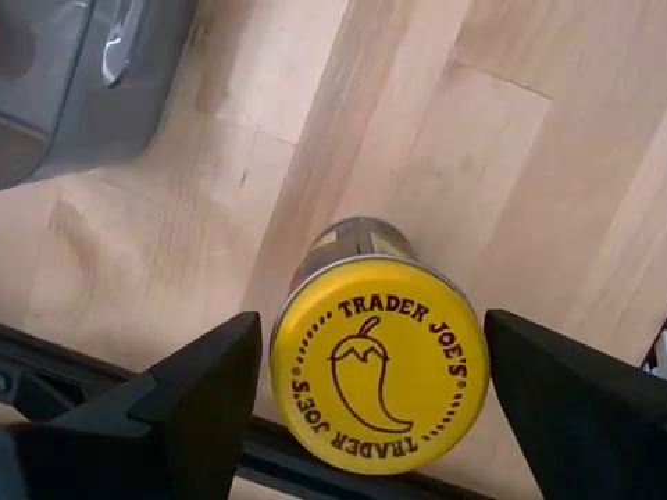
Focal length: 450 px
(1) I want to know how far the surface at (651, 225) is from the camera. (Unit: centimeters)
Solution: 19.6 cm
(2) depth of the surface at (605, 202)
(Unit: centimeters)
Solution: 19.5 cm
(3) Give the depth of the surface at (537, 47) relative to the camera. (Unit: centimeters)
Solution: 18.4 cm
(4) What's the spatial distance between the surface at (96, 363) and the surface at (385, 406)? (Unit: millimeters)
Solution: 171 mm
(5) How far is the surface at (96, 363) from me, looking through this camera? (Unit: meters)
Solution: 0.212 m
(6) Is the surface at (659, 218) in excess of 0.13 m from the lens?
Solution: yes
